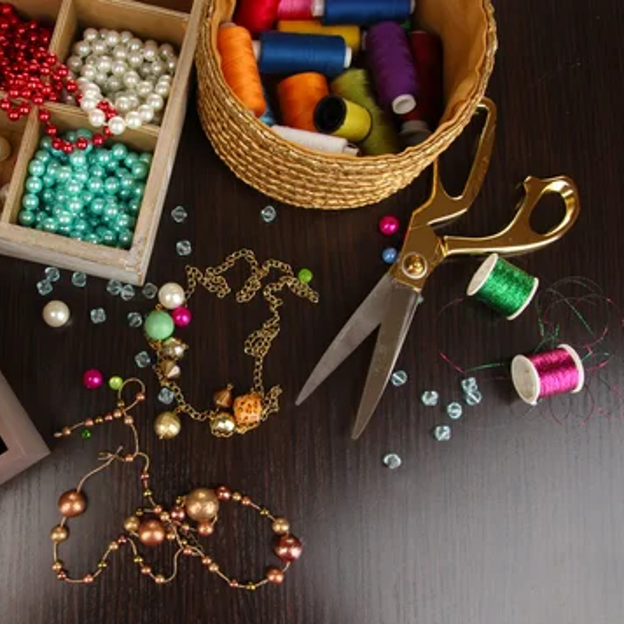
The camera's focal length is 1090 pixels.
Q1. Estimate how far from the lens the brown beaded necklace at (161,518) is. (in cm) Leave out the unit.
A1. 73.8

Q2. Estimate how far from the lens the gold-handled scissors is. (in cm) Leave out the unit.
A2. 72.7

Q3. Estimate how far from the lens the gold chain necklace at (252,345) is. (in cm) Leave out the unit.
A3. 75.8

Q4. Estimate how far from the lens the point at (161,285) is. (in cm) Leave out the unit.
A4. 76.6

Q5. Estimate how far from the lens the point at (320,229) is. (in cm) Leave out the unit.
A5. 77.3

